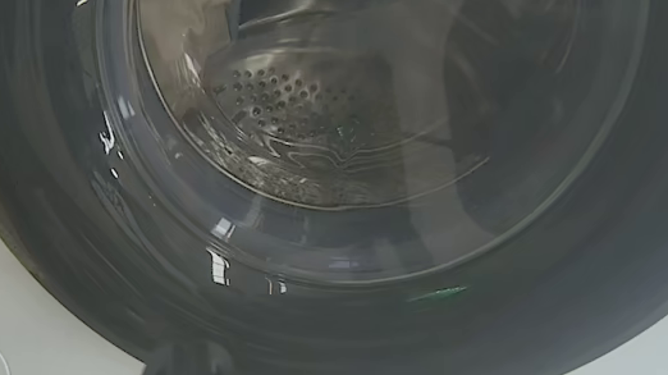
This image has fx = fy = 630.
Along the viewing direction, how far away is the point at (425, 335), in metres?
0.408 metres

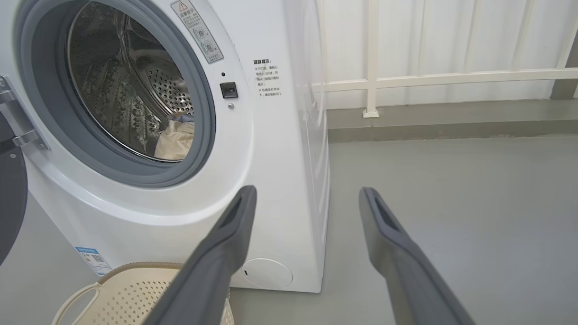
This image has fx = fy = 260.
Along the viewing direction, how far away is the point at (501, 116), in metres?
1.078 metres

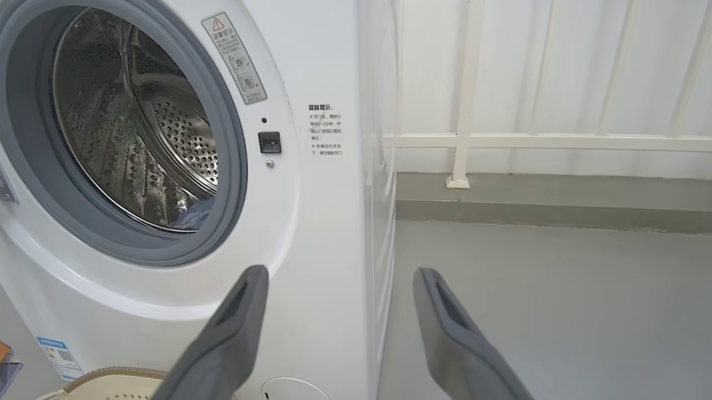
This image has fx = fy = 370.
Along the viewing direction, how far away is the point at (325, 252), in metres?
0.382 metres

